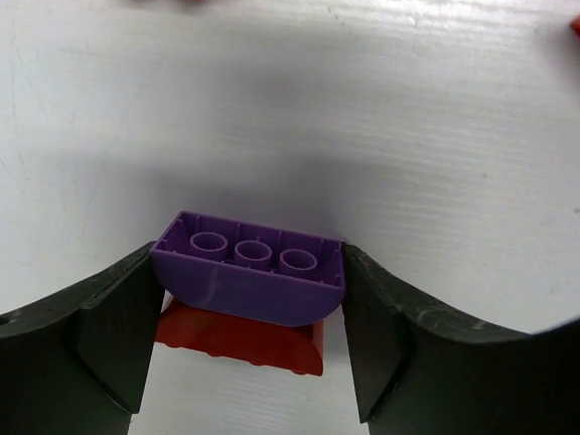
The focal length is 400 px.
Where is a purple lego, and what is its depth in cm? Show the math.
Position in the image: (255, 272)
Endpoints: (150, 252), (345, 289)
Size in the image = √((345 − 150)² + (289 − 252)²) = 198 px
Physical size ≈ 6.3 cm
Distance from the camera = focal length × physical size ÷ size in the image = 400 × 6.3 ÷ 198 = 12.7 cm
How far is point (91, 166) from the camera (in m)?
0.152
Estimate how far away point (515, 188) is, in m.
0.133
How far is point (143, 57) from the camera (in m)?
0.133
